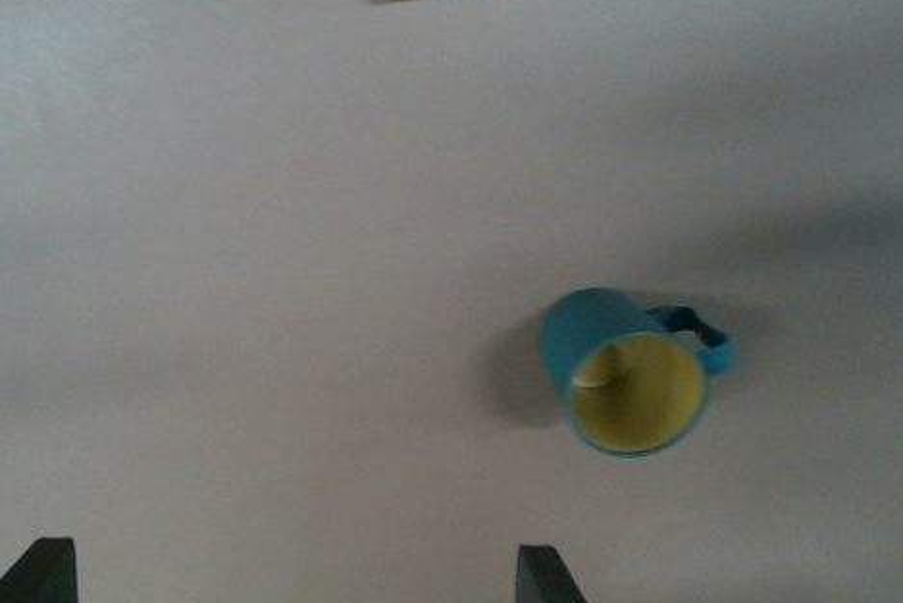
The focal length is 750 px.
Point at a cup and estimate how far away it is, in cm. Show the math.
Position in the image: (632, 380)
Edge pixels: (548, 314), (700, 416)
Size in pixels = sqrt((700 - 548)^2 + (416 - 314)^2) = 183 px
Real size ≈ 11.4 cm
Distance = focal length * real size / size in pixels = 750 * 11.4 / 183 = 46.7 cm
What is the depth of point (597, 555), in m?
0.582
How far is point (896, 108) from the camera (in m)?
0.476
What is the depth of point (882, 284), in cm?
51.0
